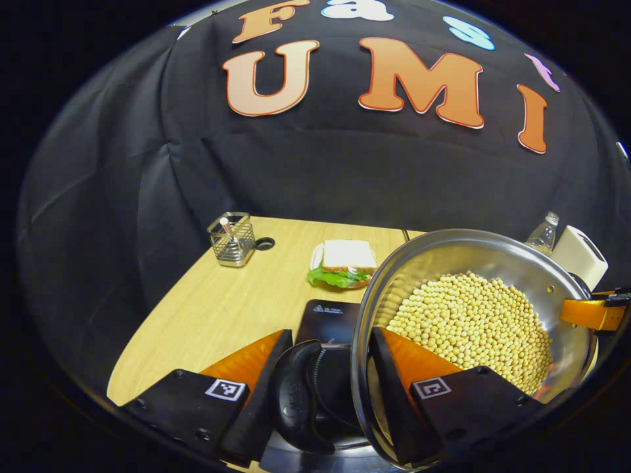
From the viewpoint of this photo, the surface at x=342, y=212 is 61 cm away.
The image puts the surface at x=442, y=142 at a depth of 40 cm.
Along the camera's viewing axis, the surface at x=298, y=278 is 40 cm out.
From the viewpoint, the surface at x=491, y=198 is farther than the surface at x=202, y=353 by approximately 19 cm.
